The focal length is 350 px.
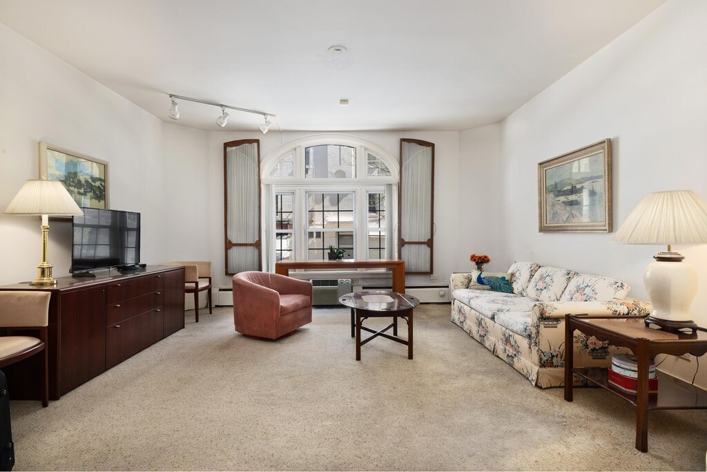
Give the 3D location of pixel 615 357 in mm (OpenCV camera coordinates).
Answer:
(1722, 798, 2309)

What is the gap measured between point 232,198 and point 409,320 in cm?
387

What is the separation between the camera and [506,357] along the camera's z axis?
3197 mm

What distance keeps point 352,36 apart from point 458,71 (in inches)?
51.0

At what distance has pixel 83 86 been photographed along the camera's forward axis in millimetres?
3693

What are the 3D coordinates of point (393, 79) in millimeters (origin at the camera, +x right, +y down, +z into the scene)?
(443, -1749, 3922)

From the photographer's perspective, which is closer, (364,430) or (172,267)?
(364,430)

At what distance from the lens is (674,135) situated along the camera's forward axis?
262cm

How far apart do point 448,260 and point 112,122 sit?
515cm

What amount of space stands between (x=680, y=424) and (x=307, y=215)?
5.16 meters

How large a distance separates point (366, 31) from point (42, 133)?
304cm

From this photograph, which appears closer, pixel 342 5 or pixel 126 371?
pixel 342 5

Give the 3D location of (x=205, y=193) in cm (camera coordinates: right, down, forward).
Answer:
(-247, -70, 585)

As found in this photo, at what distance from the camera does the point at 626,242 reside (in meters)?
2.31

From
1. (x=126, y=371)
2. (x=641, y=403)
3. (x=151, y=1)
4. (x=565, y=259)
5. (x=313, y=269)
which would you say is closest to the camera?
(x=641, y=403)

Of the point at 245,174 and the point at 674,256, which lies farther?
the point at 245,174

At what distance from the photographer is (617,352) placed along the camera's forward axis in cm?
274

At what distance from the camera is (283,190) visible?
6.14 metres

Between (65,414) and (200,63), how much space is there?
3.16 meters

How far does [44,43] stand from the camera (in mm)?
3098

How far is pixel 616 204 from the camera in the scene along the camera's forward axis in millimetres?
3201

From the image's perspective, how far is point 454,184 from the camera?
236 inches

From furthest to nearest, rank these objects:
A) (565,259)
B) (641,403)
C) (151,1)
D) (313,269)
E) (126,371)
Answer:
(313,269)
(565,259)
(126,371)
(151,1)
(641,403)
